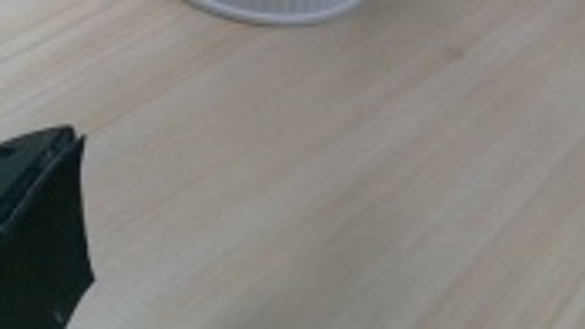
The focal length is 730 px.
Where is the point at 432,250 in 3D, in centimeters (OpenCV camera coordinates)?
(3.2, 1.9, 16.9)

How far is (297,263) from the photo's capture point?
161 mm

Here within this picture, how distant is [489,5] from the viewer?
0.23 metres

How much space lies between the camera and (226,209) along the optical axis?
0.542ft

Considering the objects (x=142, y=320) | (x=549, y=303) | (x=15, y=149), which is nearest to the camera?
(x=15, y=149)

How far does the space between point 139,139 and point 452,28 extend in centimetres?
10.3

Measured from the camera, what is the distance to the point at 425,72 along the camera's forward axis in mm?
206

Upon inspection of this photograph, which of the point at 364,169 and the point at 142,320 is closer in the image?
the point at 142,320

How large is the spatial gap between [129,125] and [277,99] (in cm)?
3.9

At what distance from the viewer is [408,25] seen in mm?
217

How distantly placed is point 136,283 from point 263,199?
3.5cm

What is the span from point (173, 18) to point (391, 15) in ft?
0.22

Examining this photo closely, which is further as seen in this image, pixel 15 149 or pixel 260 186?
pixel 260 186

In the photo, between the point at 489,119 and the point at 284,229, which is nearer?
the point at 284,229

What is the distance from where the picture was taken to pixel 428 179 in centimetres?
18.2

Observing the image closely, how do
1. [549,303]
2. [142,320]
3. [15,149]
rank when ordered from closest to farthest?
[15,149] → [142,320] → [549,303]

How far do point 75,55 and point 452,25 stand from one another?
11.1 centimetres

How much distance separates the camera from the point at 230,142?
0.18 meters

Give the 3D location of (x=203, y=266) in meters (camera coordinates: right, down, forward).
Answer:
(-0.019, 0.021, 0.156)

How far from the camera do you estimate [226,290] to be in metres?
0.15

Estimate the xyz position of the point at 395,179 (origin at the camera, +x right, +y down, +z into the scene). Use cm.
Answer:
(2.5, 0.3, 18.0)

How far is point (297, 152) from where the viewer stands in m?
0.18

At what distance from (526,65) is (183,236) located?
11.8 centimetres
